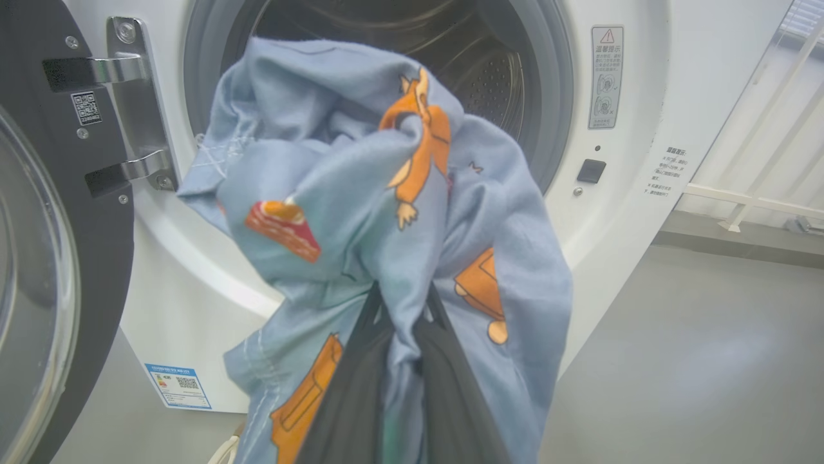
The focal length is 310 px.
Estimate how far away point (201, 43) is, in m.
0.220
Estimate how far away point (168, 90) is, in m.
0.235
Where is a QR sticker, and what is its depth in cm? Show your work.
Location: (85, 107)
Edges: (81, 92), (92, 124)
Size in pixels = √((92 - 81)² + (124 - 92)²) = 34 px
Physical size ≈ 2.0 cm
Depth = focal length × physical size / size in pixels = 310 × 2.0 / 34 = 18.2 cm
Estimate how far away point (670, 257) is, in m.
1.173
